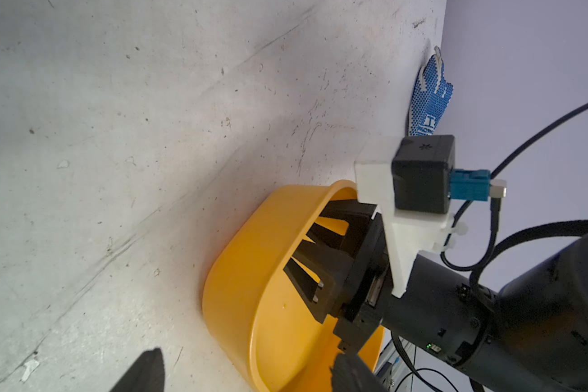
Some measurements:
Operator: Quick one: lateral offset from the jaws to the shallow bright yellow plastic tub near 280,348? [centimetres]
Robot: Something like 2.7 cm right.
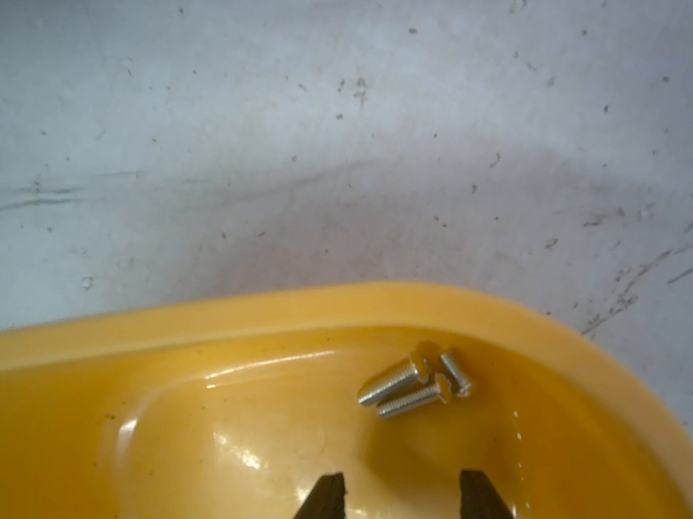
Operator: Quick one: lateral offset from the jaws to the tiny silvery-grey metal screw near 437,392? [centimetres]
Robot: Something like 1.1 cm right.
